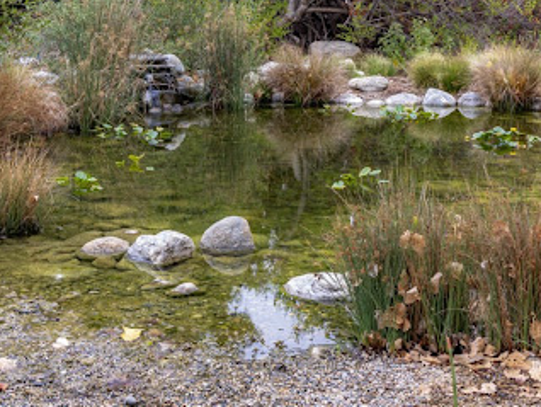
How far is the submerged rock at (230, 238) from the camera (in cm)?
384.9
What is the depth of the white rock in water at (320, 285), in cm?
316.2
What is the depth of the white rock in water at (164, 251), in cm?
368.4
